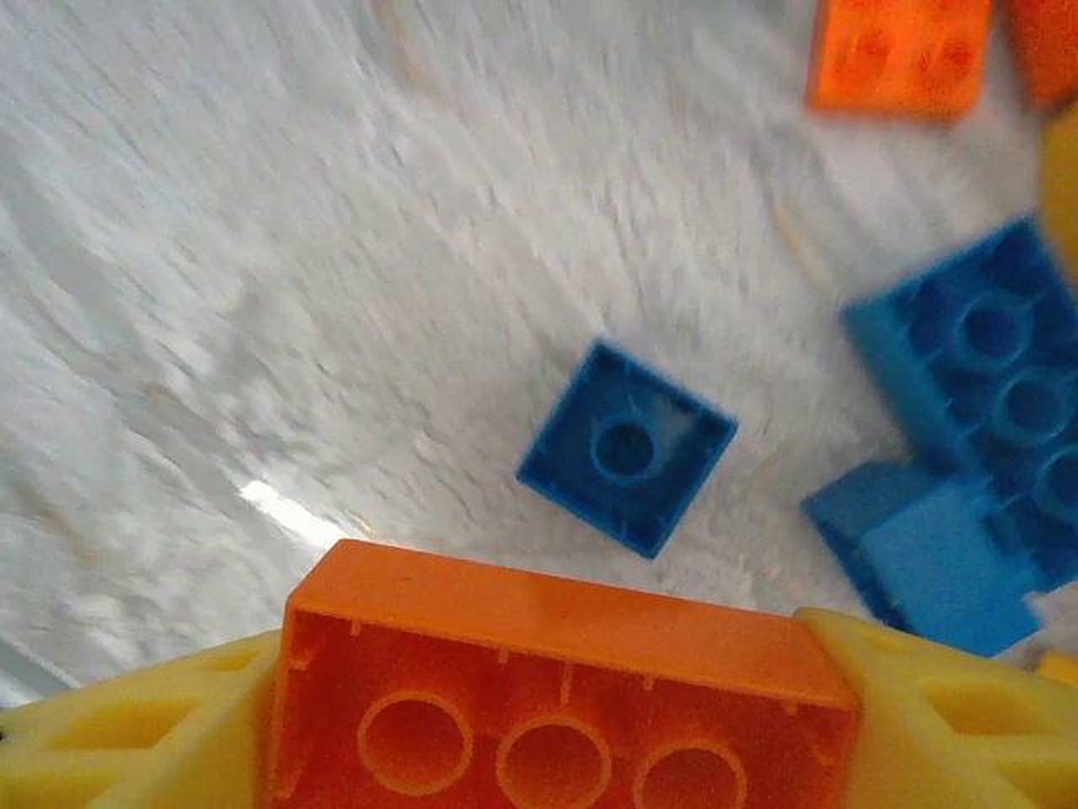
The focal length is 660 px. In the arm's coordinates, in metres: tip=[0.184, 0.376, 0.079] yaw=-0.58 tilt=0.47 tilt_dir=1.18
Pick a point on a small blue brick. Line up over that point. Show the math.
Small blue brick: at (630, 445)
Spot straight below the gripper: (548, 654)
Offset right in the picture ~ 0.013 m
Offset up in the picture ~ 0.028 m
Picture right, in the arm's axes = (cos(yaw), sin(yaw)) = (cos(-0.58), sin(-0.58)) = (0.836, -0.548)
Picture up, in the arm's axes = (-sin(yaw), cos(yaw)) = (0.548, 0.836)
Move = offset right * picture right + offset up * picture up = 0.013 * (0.836, -0.548) + 0.028 * (0.548, 0.836) = (0.026, 0.016) m
Target = tip + move = (0.184, 0.376) + (0.026, 0.016) = (0.210, 0.392) m
Length of the move = sqrt(0.026**2 + 0.016**2) = 0.031 m
Lined up before the move (within 0.02 m)? 0.031 >= 0.02, so no
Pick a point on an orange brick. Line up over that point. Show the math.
Orange brick: at (893, 58)
Spot straight below the gripper: (548, 654)
Offset right in the picture ~ 0.068 m
Offset up in the picture ~ 0.104 m
Picture right, in the arm's axes = (cos(yaw), sin(yaw)) = (cos(-0.58), sin(-0.58)) = (0.836, -0.548)
Picture up, in the arm's axes = (-sin(yaw), cos(yaw)) = (0.548, 0.836)
Move = offset right * picture right + offset up * picture up = 0.068 * (0.836, -0.548) + 0.104 * (0.548, 0.836) = (0.114, 0.050) m
Target = tip + move = (0.184, 0.376) + (0.114, 0.050) = (0.298, 0.426) m
Length of the move = sqrt(0.114**2 + 0.050**2) = 0.124 m
Lined up before the move (within 0.02 m)? 0.124 >= 0.02, so no
